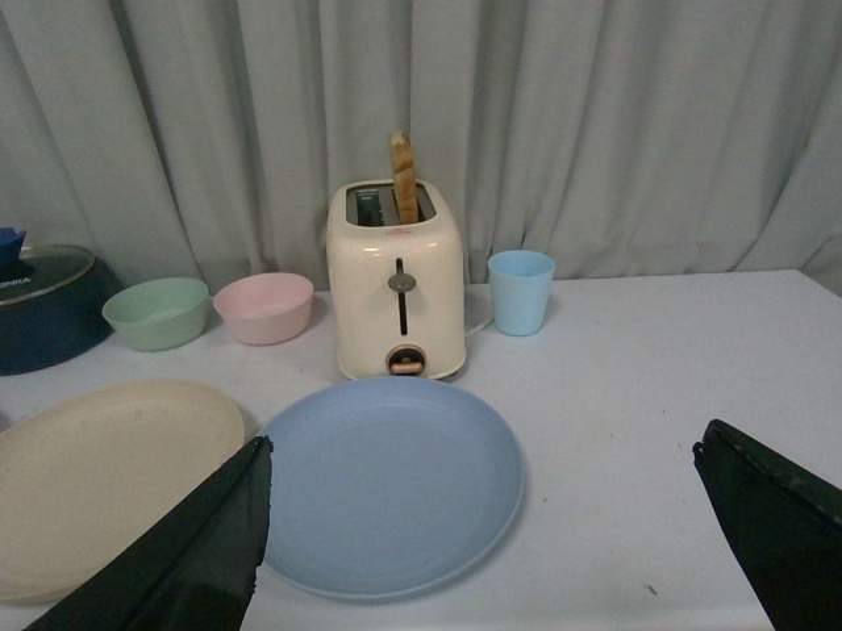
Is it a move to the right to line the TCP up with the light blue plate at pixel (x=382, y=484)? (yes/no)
no
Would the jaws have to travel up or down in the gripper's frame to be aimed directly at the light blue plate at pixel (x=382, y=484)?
Move the gripper down.
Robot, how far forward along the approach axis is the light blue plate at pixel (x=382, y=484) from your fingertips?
9.1 in ahead.
